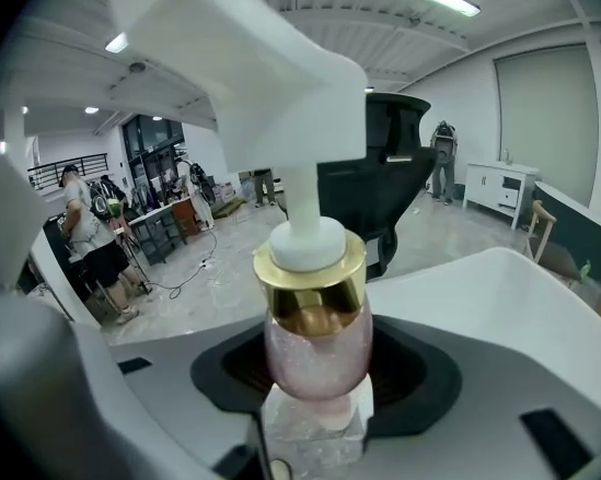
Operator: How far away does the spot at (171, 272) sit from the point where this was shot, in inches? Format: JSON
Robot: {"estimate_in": 78.3}
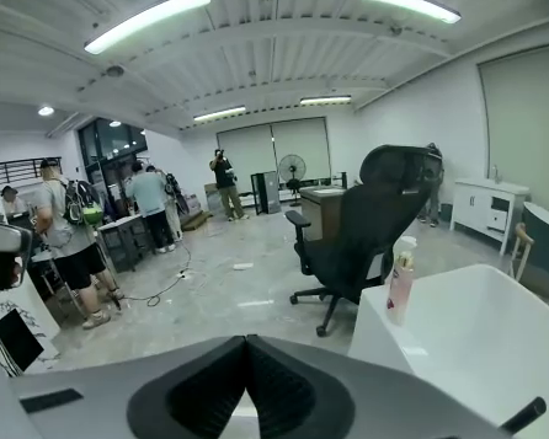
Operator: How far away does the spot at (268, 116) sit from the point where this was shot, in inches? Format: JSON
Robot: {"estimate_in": 210.6}
